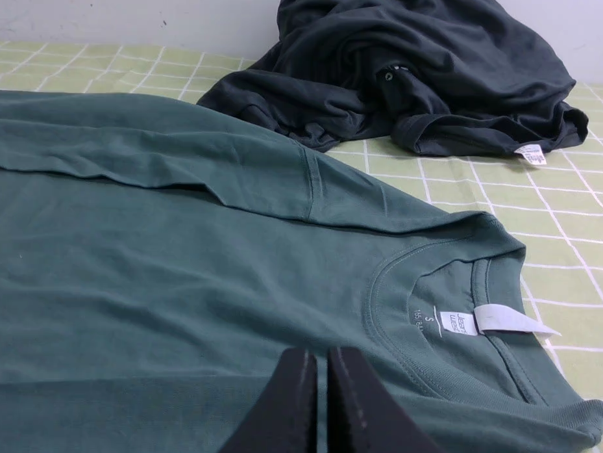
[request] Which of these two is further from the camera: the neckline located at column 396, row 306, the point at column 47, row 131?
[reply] the point at column 47, row 131
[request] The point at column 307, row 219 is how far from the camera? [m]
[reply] 0.426m
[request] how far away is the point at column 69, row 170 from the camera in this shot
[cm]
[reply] 46.0cm
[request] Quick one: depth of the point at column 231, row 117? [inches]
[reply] 19.4in
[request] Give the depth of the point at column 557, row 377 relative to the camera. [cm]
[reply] 32.0cm
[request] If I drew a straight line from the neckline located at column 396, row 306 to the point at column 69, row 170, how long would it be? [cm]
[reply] 27.5cm
